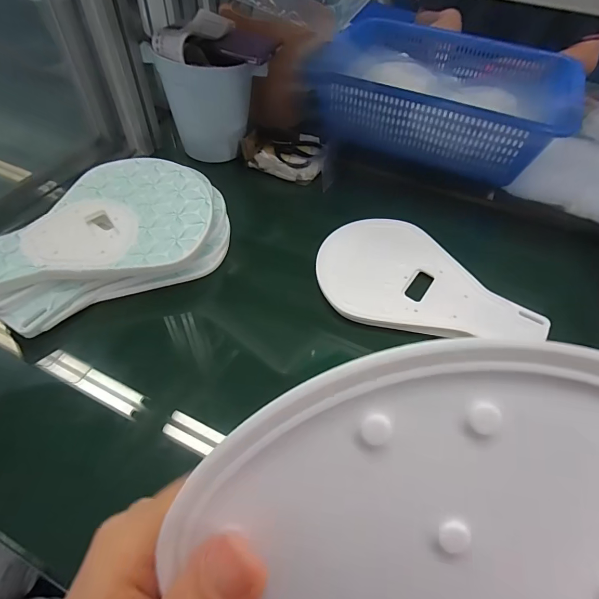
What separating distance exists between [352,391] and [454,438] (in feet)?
0.090

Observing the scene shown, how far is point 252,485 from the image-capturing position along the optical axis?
0.095m

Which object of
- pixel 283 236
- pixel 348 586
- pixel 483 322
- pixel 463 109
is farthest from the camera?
pixel 283 236

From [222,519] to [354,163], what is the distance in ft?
2.052

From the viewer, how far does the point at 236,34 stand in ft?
1.684

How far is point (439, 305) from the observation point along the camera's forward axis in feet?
1.390

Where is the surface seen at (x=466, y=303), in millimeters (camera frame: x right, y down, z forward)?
(190, 4, 427)

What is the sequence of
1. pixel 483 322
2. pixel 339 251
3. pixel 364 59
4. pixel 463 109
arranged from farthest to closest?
pixel 364 59 → pixel 463 109 → pixel 339 251 → pixel 483 322

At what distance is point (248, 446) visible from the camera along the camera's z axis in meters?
0.092

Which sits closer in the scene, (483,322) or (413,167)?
(483,322)

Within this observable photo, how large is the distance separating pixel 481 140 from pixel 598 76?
624 mm

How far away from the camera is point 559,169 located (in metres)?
0.635

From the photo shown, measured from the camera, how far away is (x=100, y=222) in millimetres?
445

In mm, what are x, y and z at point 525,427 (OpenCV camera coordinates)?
(56, 31, 92)

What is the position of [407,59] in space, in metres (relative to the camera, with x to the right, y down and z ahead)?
(0.203, -0.453, 0.705)

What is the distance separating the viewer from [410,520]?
0.309 feet

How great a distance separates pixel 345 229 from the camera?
0.487m

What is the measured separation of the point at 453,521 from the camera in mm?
92

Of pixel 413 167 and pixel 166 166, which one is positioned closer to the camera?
pixel 166 166

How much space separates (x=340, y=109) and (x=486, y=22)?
0.608 metres

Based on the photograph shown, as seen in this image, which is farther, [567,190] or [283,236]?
[283,236]

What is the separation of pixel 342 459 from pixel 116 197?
447mm

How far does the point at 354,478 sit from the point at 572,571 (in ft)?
0.191
